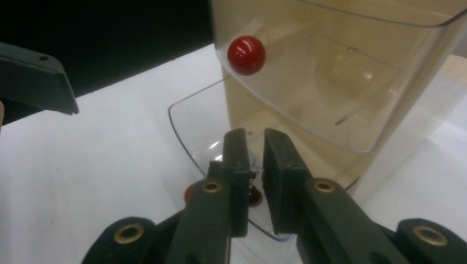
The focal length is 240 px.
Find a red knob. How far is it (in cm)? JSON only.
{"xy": [247, 52], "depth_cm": 10.3}
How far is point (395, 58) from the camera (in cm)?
7.2
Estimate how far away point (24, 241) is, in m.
0.200
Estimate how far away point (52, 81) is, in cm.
9.4
